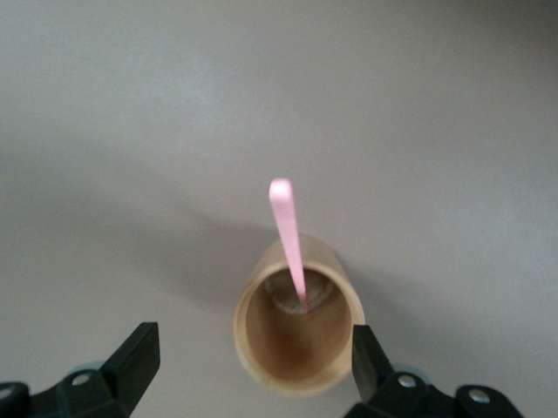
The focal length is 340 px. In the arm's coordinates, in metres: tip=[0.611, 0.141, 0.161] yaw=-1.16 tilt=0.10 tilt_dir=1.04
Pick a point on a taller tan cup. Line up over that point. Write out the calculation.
Taller tan cup: at (297, 340)
Where the gripper would land: (277, 267)
Error right in the picture ≈ 0.018 m
Error up in the picture ≈ -0.047 m
Picture right, in the arm's axes = (cos(yaw), sin(yaw)) = (cos(-1.16), sin(-1.16)) = (0.399, -0.917)
Picture up, in the arm's axes = (-sin(yaw), cos(yaw)) = (0.917, 0.399)
Move = error right × picture right + error up × picture up = 0.018 × (0.399, -0.917) + (-0.047) × (0.917, 0.399) = (-0.036, -0.035) m
Target = tip + move = (0.611, 0.141) + (-0.036, -0.035) = (0.575, 0.106) m
Length of the move = √((-0.036)² + (-0.035)²) = 0.050 m
Lined up to begin with (within 0.02 m)? 0.050 ≥ 0.02, so no
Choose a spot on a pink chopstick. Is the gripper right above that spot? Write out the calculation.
Pink chopstick: at (288, 236)
Where the gripper would land: (277, 267)
Error right in the picture ≈ 0.013 m
Error up in the picture ≈ 0.042 m
Picture right, in the arm's axes = (cos(yaw), sin(yaw)) = (cos(-1.16), sin(-1.16)) = (0.399, -0.917)
Picture up, in the arm's axes = (-sin(yaw), cos(yaw)) = (0.917, 0.399)
Move = error right × picture right + error up × picture up = 0.013 × (0.399, -0.917) + 0.042 × (0.917, 0.399) = (0.044, 0.005) m
Target = tip + move = (0.611, 0.141) + (0.044, 0.005) = (0.655, 0.146) m
Length of the move = √(0.044² + 0.005²) = 0.044 m
Lined up (within 0.02 m)? 0.044 ≥ 0.02, so no
